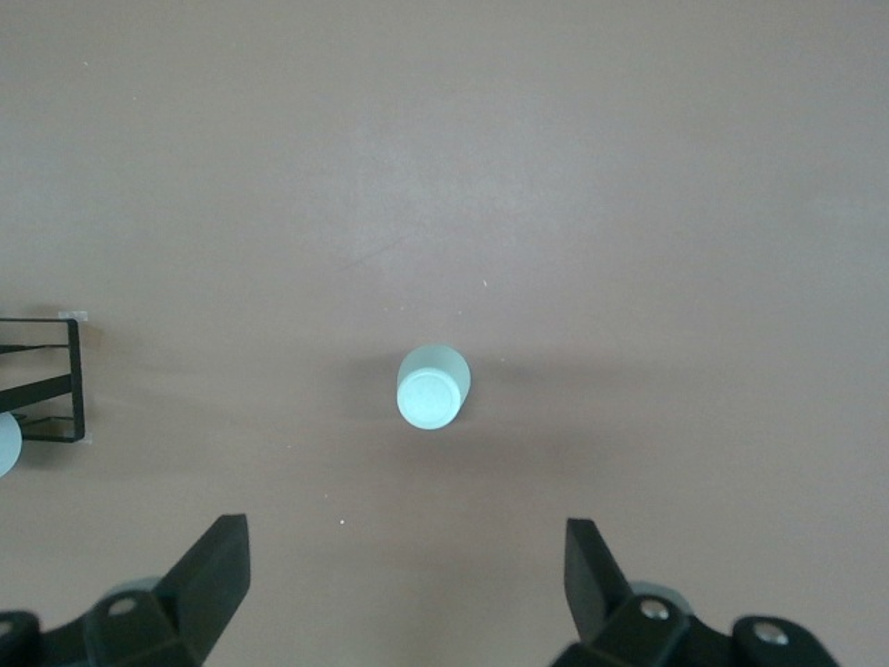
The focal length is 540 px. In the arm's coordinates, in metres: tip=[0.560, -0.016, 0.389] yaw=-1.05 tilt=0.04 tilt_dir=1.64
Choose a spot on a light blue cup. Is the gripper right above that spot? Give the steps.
Light blue cup: pixel (434, 374)
Spot straight below the gripper: (446, 365)
Error right in the picture ≈ -0.011 m
Error up in the picture ≈ -0.005 m
Picture right, in the arm's axes = (cos(yaw), sin(yaw)) = (cos(-1.05), sin(-1.05)) = (0.498, -0.867)
Picture up, in the arm's axes = (-sin(yaw), cos(yaw)) = (0.867, 0.498)
Move = error right × picture right + error up × picture up = -0.011 × (0.498, -0.867) + (-0.005) × (0.867, 0.498) = (-0.010, 0.007) m
Target = tip + move = (0.560, -0.016) + (-0.010, 0.007) = (0.550, -0.009) m
Length of the move = √((-0.010)² + 0.007²) = 0.012 m
Lined up (within 0.02 m)? 0.012 < 0.02, so yes
